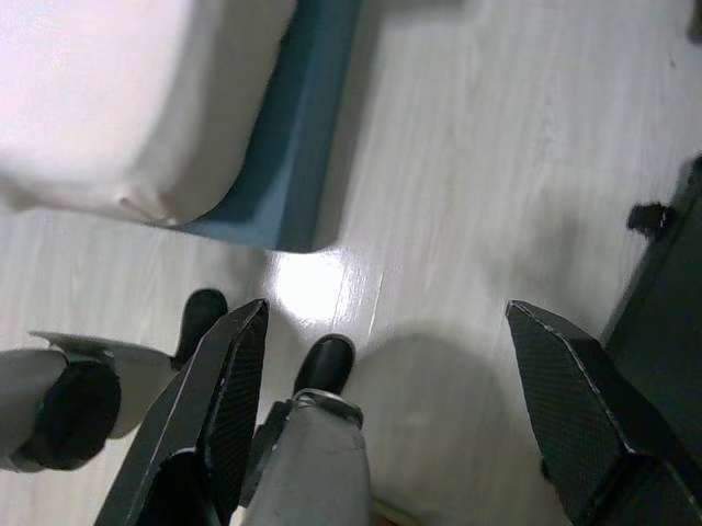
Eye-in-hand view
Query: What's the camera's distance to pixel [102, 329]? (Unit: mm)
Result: approximately 703 mm
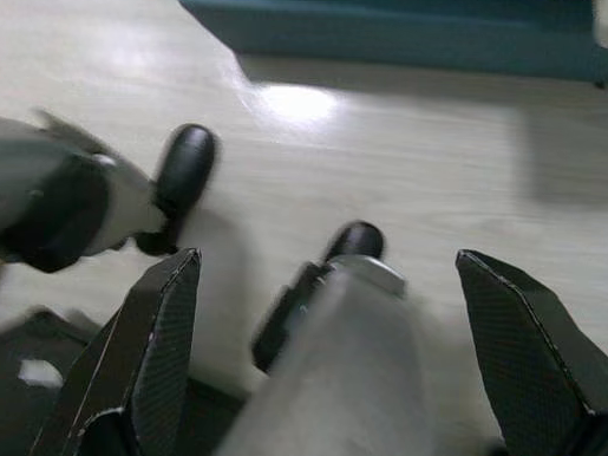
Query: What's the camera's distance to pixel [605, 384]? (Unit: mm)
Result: approximately 72 mm
